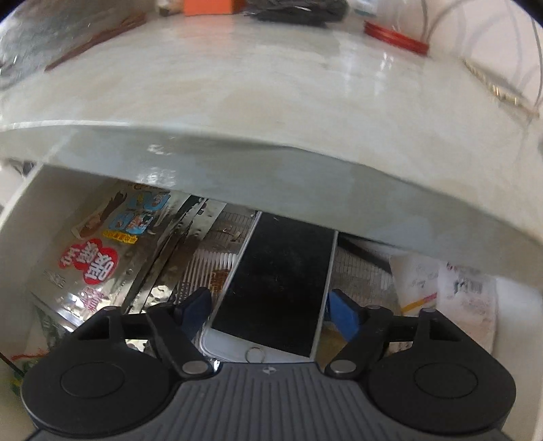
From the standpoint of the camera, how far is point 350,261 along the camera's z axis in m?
0.17

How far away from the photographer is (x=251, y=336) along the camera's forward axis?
114 millimetres

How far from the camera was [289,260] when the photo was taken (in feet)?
0.46

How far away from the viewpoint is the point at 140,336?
0.08 metres

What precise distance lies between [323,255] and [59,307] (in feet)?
0.56

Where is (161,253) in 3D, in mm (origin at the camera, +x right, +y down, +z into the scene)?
(-66, 12, 142)

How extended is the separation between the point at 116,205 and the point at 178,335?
0.13 metres

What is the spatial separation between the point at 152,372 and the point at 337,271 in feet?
0.45

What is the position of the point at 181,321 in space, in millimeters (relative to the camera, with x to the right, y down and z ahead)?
(-35, 34, 90)

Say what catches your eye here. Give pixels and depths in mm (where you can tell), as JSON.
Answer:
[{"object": "smartphone", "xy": [275, 285], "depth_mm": 131}, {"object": "drawer", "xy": [23, 217]}]

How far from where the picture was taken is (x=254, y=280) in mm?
132

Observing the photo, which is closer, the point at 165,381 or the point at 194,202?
the point at 165,381

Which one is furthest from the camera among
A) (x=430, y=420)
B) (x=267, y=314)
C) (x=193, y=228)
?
(x=193, y=228)

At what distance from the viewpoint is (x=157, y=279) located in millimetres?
133

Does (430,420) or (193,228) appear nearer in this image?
(430,420)

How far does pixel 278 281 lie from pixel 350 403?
91 mm

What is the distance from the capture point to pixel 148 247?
14.1 cm

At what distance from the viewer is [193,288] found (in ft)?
0.44
